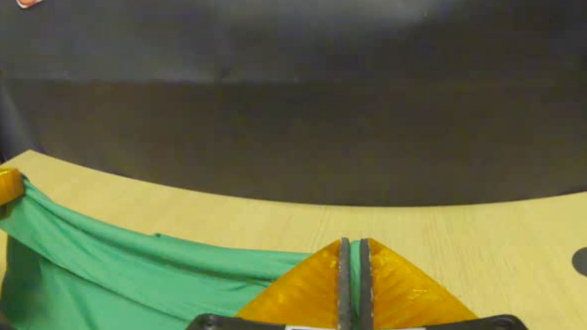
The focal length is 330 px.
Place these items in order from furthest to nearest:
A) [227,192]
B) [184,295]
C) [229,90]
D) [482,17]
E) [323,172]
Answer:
[227,192] → [323,172] → [229,90] → [184,295] → [482,17]

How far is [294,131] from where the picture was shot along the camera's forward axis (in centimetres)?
31.0

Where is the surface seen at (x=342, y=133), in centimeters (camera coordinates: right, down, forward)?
(4.6, -3.4, 29.7)

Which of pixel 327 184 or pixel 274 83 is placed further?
pixel 327 184

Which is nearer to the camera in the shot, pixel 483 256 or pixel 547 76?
pixel 547 76

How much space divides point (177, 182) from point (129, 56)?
0.632ft

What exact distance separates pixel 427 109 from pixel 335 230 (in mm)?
172

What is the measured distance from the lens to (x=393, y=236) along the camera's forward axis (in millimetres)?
312

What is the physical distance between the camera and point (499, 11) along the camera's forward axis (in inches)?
7.25

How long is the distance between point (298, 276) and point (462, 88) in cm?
22.0

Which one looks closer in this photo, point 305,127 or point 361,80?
point 361,80

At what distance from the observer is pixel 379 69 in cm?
24.6

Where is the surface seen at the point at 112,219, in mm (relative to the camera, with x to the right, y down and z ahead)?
(-243, 94, 371)

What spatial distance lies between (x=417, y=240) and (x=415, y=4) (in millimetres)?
251

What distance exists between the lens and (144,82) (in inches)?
12.84

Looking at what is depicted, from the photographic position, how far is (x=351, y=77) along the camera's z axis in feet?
0.844

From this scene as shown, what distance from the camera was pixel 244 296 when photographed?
0.811 ft

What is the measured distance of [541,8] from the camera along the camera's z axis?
169 millimetres

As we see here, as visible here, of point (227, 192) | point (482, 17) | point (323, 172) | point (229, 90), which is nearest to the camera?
point (482, 17)

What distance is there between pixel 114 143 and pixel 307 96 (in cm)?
30.3

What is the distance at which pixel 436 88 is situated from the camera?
0.242 meters

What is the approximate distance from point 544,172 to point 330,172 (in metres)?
0.236

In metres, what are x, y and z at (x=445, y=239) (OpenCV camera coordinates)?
(0.147, 0.092, 0.290)
